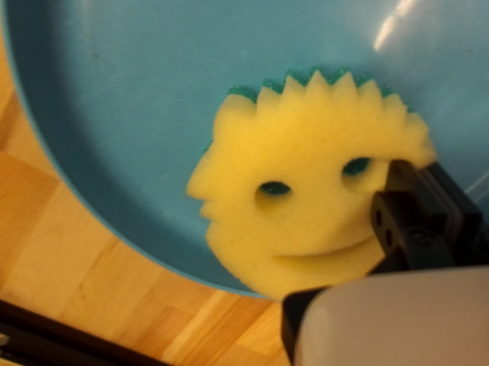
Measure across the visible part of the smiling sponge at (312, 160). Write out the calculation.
Physical span ≈ 9.7 cm
Edge pixels: (247, 285), (354, 80)
Span in the image = √((354 - 247)² + (285 - 80)²) = 231 px
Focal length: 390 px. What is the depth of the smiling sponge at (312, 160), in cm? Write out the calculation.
Distance = focal length · physical span / span in the image = 390 · 9.7 / 231 = 16.4 cm
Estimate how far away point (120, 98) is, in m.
0.170
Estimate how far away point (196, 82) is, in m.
0.170
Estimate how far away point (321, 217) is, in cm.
16.0
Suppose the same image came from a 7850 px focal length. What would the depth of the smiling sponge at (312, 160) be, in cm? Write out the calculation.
Distance = focal length · physical span / span in the image = 7850 · 9.7 / 231 = 329.6 cm
